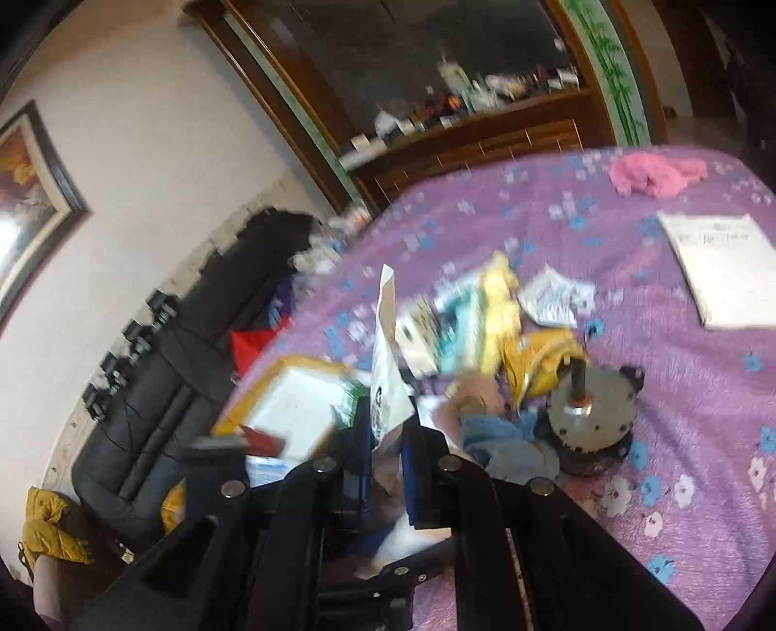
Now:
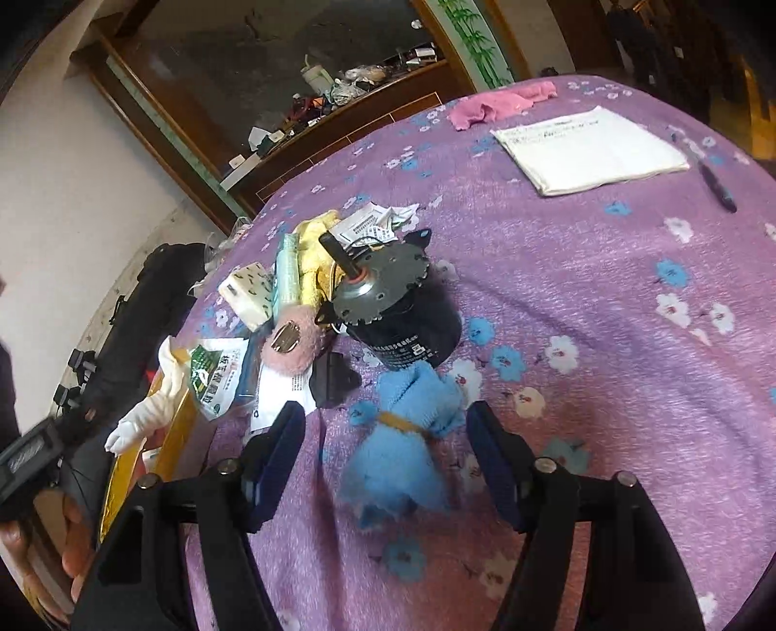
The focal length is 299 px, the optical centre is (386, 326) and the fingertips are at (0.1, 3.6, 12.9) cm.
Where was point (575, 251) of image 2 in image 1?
[716, 400]
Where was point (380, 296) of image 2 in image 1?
[596, 427]
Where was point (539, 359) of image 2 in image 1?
[669, 491]
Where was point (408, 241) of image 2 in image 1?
[622, 375]
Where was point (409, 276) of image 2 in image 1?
[623, 417]
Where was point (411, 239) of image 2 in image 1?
[625, 373]
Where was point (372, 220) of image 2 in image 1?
[550, 289]
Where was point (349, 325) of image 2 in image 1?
[564, 446]
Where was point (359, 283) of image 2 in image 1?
[580, 406]
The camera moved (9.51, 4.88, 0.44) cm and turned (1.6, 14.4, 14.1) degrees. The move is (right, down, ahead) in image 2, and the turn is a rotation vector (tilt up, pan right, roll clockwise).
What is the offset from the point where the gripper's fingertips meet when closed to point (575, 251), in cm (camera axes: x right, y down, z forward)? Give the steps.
Match in image 1: (716, 400)
Lens distortion: too large to triangulate
Depth ~ 16.1 cm
Right of the camera ~ 12.3 cm
Down from the camera ~ -4.9 cm
From the fingertips = (right, down, depth) - fingertips = (12.3, -4.9, 16.1) - (0.1, 3.6, 12.9) = (12.2, -8.5, 3.2) cm
Would the fingertips close on that exact spot? no
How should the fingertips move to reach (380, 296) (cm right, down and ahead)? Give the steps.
Match in image 1: (596, 427)
Lens distortion: too large to triangulate
Depth ~ 14.8 cm
Right of the camera = (x - centre x) * depth / focal length = (380 - 386) * 14.8 / 299 = -0.3 cm
Down from the camera = (y - centre y) * depth / focal length = (296 - 326) * 14.8 / 299 = -1.5 cm
From the fingertips = (right, down, depth) - fingertips = (-0.3, -1.5, 14.8) - (0.1, 3.6, 12.9) = (-0.4, -5.1, 1.9) cm
Would the fingertips close on that exact spot? no
